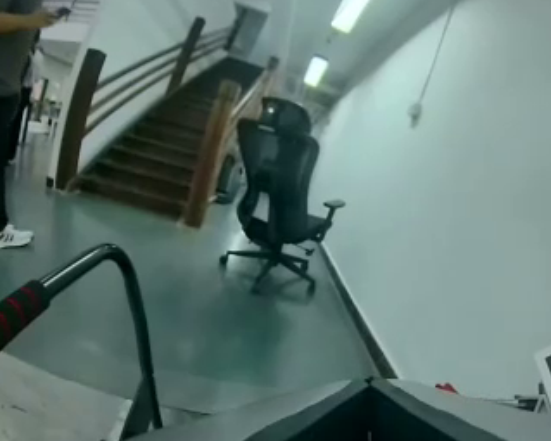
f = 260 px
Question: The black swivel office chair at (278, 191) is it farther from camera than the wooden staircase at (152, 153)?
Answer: Nope

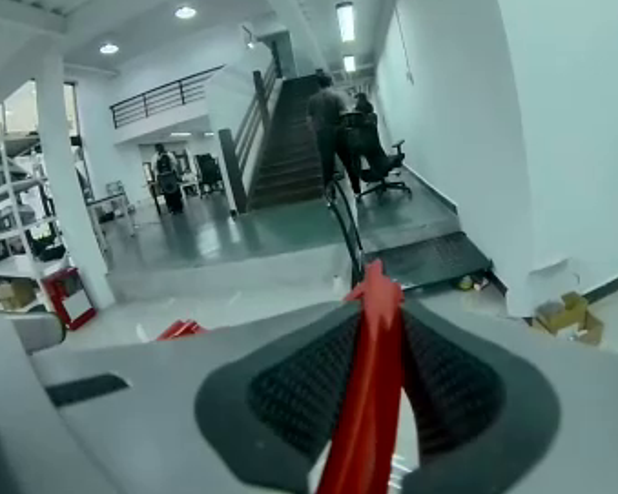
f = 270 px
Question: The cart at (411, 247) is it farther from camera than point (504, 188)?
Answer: Yep

